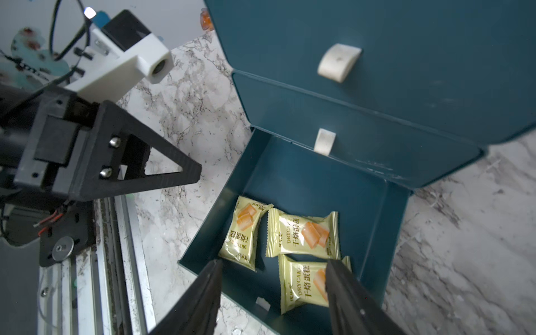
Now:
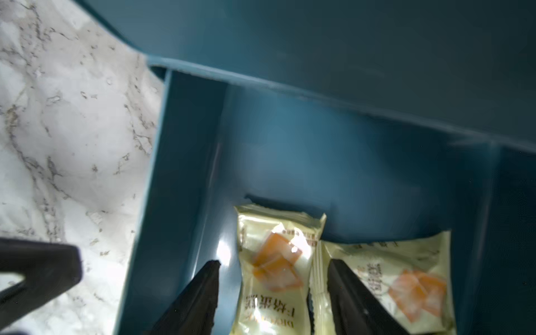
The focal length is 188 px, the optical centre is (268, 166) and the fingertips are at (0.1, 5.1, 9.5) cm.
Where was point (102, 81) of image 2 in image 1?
[218, 129]
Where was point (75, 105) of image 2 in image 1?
[205, 135]
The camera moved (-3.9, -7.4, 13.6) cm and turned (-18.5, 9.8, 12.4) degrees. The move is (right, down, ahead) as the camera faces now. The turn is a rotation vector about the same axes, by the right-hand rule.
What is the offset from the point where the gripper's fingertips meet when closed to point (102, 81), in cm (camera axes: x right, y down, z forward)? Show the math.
In image 1: (218, 129)
Lens distortion: small
With the camera's turn undone = (218, 129) rotated by (18.5, -9.8, -12.4) degrees = (157, 73)
Disparity in x = 157 - 102 = 55 px
Pixels from centre = 157 - 268 = -111 px
Depth = (focal length · move right - pixels from centre · move ahead) / disparity = (188 · (-3.9) - (-111) · 13.6) / 55 = (-733.2 - (-1509.6)) / 55 = 776.4 / 55 = 14.1 cm
Right of the camera ≈ -12.6 cm
Down from the camera ≈ -6.0 cm
From the fingertips = (right, down, depth) - fingertips = (-12.6, -6.0, 14.1) - (0.1, 5.1, 9.5) = (-12.7, -11.1, 4.6) cm
Would closing now pinch that exact spot? no
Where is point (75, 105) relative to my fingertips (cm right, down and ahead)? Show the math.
In image 1: (205, 135)
Lens distortion: small
With the camera's turn undone = (205, 135) rotated by (18.5, -9.8, -12.4) degrees = (144, 83)
Disparity in x = 144 - 75 = 69 px
Pixels from centre = 144 - 268 = -124 px
Depth = (focal length · move right - pixels from centre · move ahead) / disparity = (188 · (-3.9) - (-124) · 13.6) / 69 = (-733.2 - (-1686.4)) / 69 = 953.2 / 69 = 13.8 cm
Right of the camera ≈ -14.3 cm
Down from the camera ≈ -4.3 cm
From the fingertips = (right, down, depth) - fingertips = (-14.3, -4.3, 13.8) - (0.1, 5.1, 9.5) = (-14.4, -9.4, 4.3) cm
Would closing now pinch that exact spot? no
